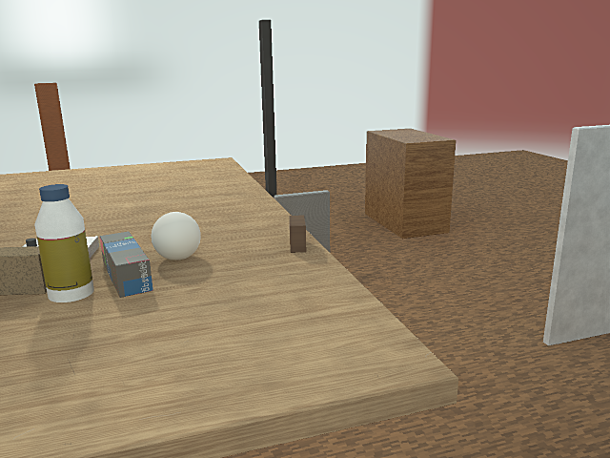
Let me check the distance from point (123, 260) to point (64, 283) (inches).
2.7
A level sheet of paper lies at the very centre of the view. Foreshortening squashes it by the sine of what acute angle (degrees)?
18
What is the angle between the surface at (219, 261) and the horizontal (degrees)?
0
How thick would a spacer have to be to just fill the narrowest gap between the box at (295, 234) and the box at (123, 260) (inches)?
7.9
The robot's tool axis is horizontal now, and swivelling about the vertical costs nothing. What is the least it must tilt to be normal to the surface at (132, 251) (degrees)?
90
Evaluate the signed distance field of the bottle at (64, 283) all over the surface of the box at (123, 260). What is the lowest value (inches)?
0.9
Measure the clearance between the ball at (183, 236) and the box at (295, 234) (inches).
4.9
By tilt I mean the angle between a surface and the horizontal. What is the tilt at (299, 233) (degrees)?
90
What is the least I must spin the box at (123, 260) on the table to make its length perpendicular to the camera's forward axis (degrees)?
62
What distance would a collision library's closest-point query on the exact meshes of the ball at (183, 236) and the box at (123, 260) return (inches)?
0.9
